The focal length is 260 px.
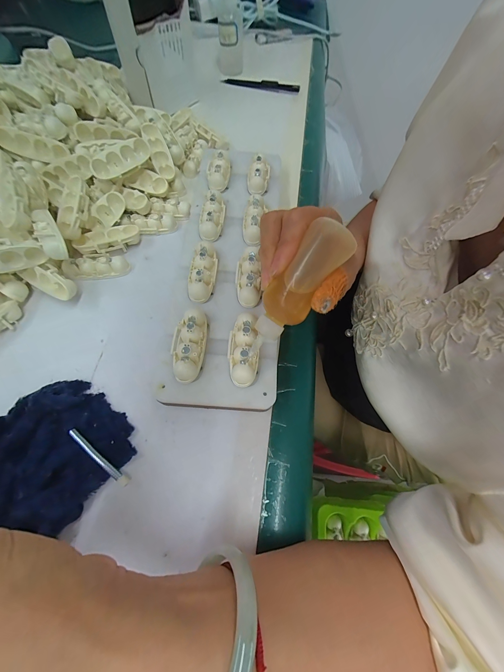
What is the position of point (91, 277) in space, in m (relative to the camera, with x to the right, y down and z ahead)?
(-0.163, -0.060, 0.260)

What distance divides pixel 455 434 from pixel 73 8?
3.264ft

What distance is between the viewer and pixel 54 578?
3.44 inches

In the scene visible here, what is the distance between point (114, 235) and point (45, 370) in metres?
0.145

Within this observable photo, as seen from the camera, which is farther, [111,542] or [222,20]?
[222,20]

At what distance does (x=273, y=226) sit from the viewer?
180 millimetres

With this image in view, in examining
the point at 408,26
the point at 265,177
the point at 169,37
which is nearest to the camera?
the point at 265,177

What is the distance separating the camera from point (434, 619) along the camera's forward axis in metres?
0.145

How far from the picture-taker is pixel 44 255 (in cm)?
22.1

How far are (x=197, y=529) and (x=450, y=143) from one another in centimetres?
35.9

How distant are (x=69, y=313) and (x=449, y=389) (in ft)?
1.125

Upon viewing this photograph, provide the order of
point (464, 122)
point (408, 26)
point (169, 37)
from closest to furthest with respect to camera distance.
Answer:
point (464, 122) → point (169, 37) → point (408, 26)

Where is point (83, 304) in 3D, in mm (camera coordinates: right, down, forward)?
(-165, -31, 251)

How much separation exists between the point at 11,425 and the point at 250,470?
182 millimetres

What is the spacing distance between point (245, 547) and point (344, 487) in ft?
1.109

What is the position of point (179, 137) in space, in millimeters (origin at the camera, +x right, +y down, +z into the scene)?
(-90, -246, 317)

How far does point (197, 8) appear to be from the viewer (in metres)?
0.499

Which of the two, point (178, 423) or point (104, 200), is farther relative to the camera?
point (104, 200)

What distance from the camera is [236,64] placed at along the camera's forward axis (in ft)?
1.465

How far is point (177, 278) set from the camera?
25.1 centimetres

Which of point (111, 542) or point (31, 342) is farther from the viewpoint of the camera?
point (31, 342)

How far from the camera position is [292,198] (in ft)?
1.098

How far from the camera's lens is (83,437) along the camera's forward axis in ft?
0.639
